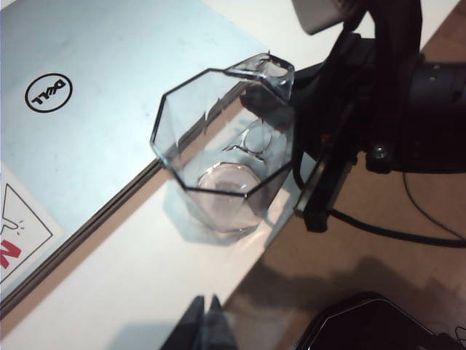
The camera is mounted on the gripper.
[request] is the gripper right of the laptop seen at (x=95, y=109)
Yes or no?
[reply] Yes
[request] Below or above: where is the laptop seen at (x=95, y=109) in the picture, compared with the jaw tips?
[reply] Above
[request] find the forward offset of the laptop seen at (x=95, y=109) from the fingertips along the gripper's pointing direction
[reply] Around 0.204m
